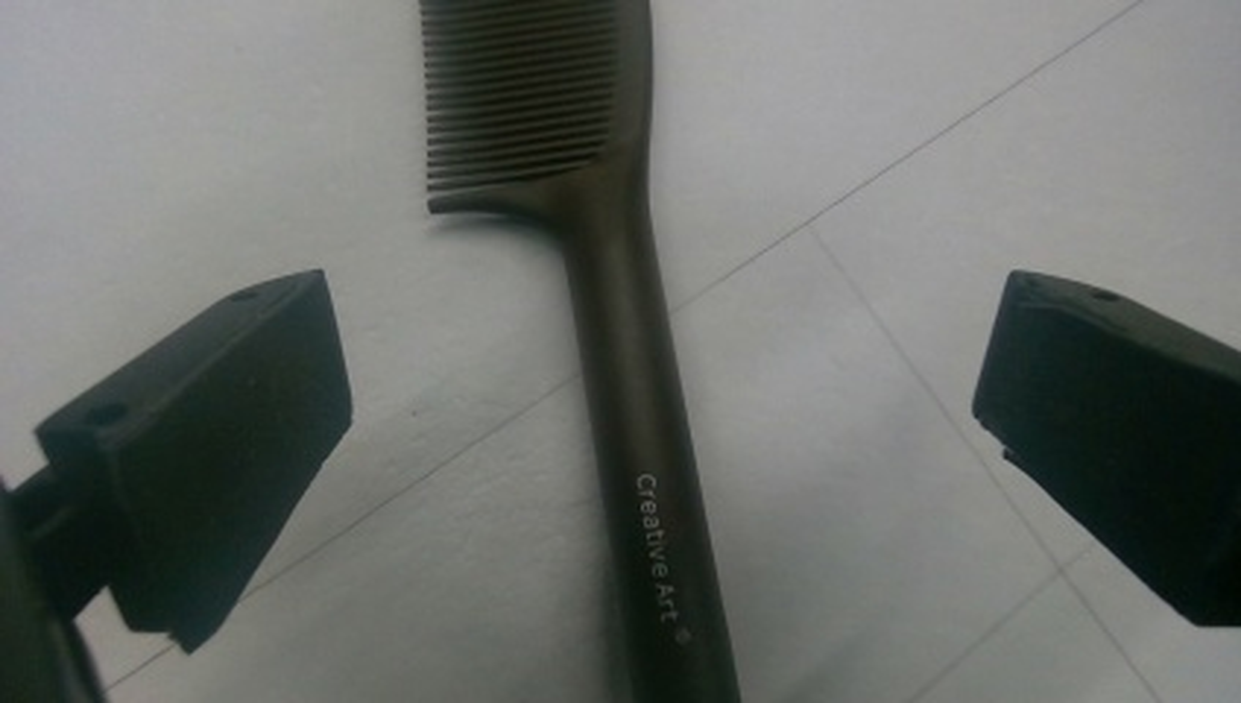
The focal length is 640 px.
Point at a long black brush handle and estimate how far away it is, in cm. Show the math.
Pixel: (683, 669)
Edges: (599, 466), (692, 450)
Size in the image = √((692 - 599)² + (466 - 450)²) = 94 px
Actual size ≈ 1.7 cm
Depth = focal length × actual size / size in the image = 640 × 1.7 / 94 = 11.6 cm
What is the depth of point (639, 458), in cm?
11.5
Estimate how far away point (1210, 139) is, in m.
0.15
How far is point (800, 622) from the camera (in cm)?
12.9
